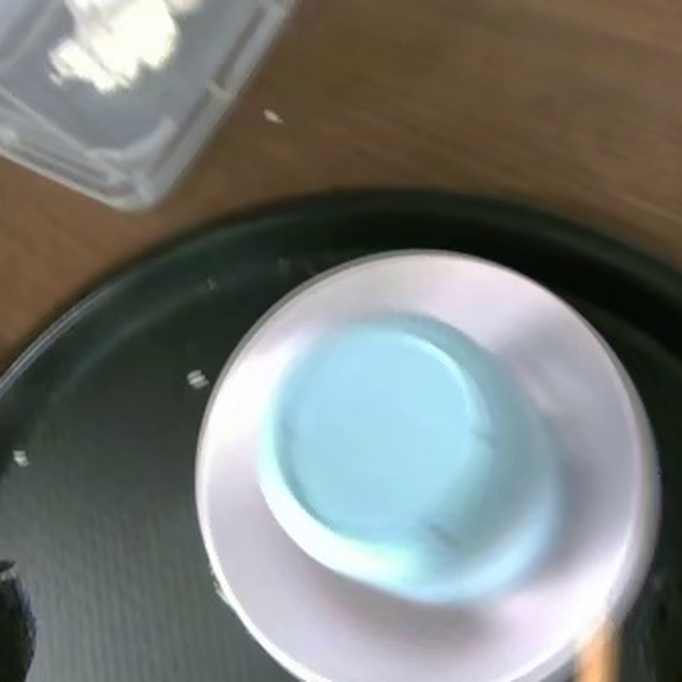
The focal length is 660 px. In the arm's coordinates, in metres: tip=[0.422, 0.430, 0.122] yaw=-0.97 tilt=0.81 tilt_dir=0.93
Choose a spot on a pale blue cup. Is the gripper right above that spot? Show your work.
Pale blue cup: pixel (411, 479)
Spot straight below the gripper: (401, 594)
Offset right in the picture ≈ 0.005 m
Offset up in the picture ≈ 0.023 m
Picture right, in the arm's axes = (cos(yaw), sin(yaw)) = (cos(-0.97), sin(-0.97)) = (0.565, -0.825)
Picture up, in the arm's axes = (-sin(yaw), cos(yaw)) = (0.825, 0.565)
Move = offset right * picture right + offset up * picture up = 0.005 * (0.565, -0.825) + 0.023 * (0.825, 0.565) = (0.022, 0.009) m
New position = tip + move = (0.422, 0.430) + (0.022, 0.009) = (0.444, 0.439) m
Length of the move = sqrt(0.022^2 + 0.009^2) = 0.024 m
Lined up (within 0.02 m)? 0.024 >= 0.02, so no
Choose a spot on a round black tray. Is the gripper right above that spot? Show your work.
Round black tray: pixel (59, 483)
Spot straight below the gripper: (401, 594)
Offset right in the picture ≈ -0.157 m
Offset up in the picture ≈ 0.038 m
Picture right, in the arm's axes = (cos(yaw), sin(yaw)) = (cos(-0.97), sin(-0.97)) = (0.565, -0.825)
Picture up, in the arm's axes = (-sin(yaw), cos(yaw)) = (0.825, 0.565)
Move = offset right * picture right + offset up * picture up = -0.157 * (0.565, -0.825) + 0.038 * (0.825, 0.565) = (-0.057, 0.151) m
New position = tip + move = (0.422, 0.430) + (-0.057, 0.151) = (0.365, 0.581) m
Length of the move = sqrt((-0.057)^2 + 0.151^2) = 0.161 m
Lined up (within 0.02 m)? 0.161 >= 0.02, so no
